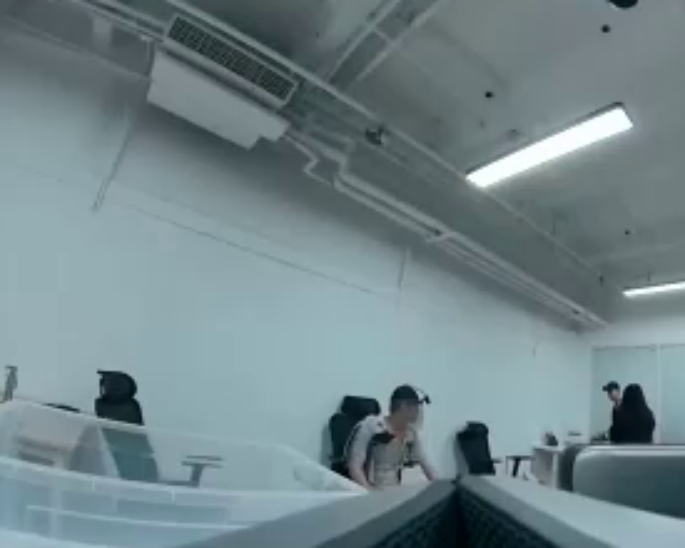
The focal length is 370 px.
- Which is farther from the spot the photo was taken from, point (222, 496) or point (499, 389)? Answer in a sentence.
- Point (499, 389) is further away.
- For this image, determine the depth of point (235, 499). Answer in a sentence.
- I'd say 1.6ft.
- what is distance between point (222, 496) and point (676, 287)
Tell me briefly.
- About 16.6ft.
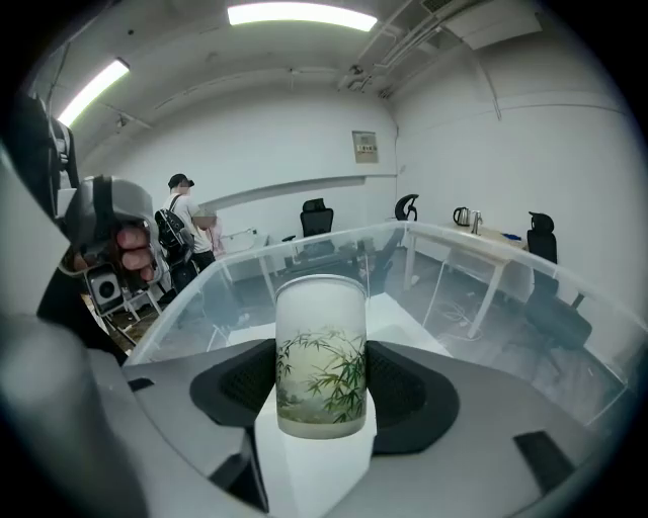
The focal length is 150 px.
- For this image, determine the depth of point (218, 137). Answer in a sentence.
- I'd say 5.0ft.
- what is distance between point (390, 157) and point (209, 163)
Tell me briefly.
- About 9.7ft.
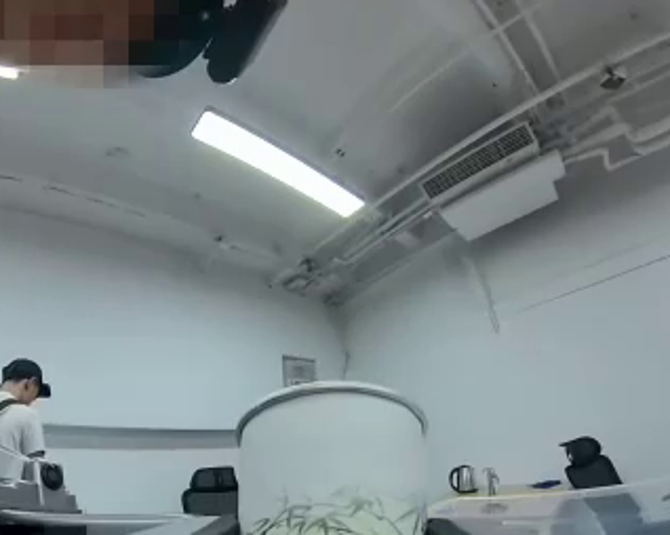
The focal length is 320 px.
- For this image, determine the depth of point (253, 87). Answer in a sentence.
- I'd say 7.0ft.
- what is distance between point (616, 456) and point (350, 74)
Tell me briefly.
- About 10.6ft.
